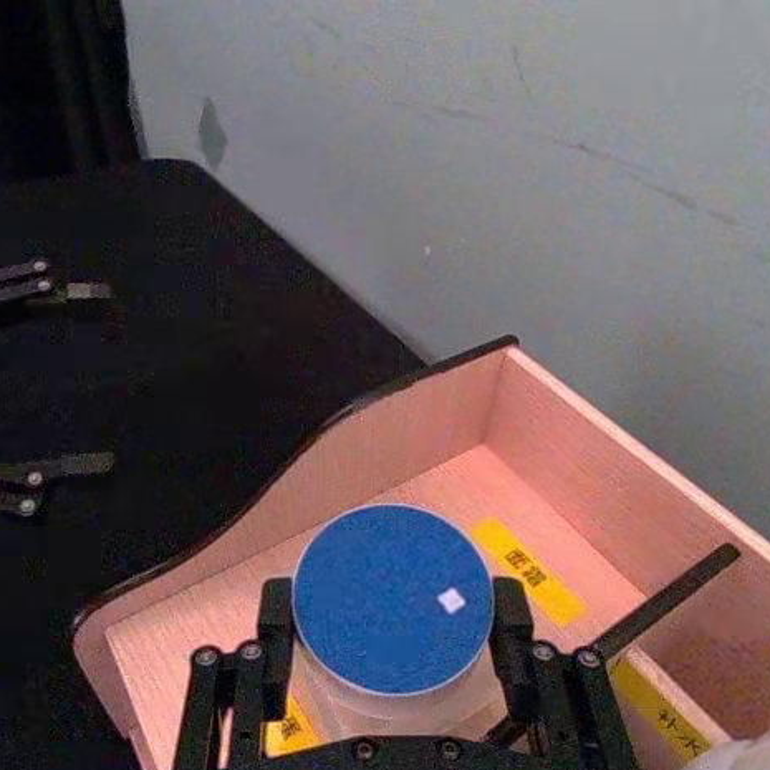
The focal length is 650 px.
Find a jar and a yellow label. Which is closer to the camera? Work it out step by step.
Jar: at (386, 605), depth ≈ 15.3 cm
Yellow label: at (530, 565), depth ≈ 24.7 cm
Depths: 15.3 < 24.7
Answer: jar
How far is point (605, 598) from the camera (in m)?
0.238
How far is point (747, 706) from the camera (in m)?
0.217
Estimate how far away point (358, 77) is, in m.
0.425
